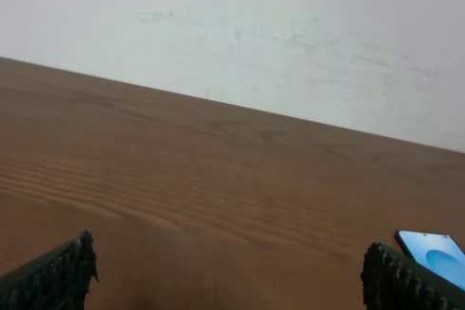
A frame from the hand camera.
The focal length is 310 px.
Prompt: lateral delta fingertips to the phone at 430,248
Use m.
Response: 0.235 metres right

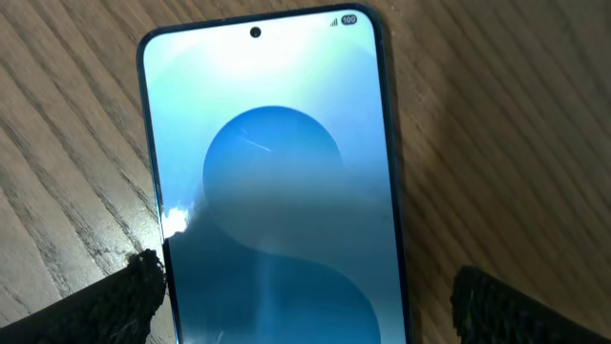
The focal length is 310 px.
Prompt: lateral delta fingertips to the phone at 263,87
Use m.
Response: 0.013 metres left

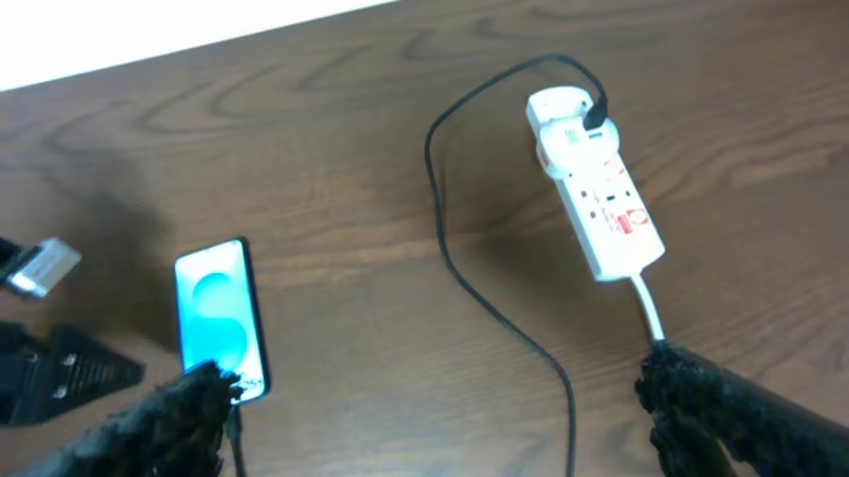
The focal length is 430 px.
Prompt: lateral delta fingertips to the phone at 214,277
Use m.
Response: 0.208 metres left

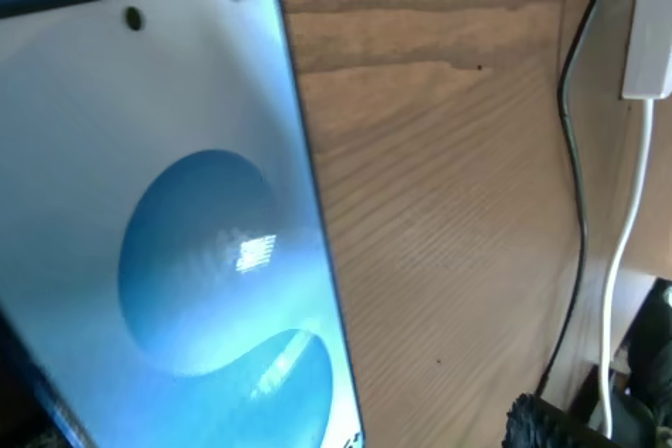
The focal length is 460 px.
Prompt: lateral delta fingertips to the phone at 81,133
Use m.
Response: 0.035 metres left

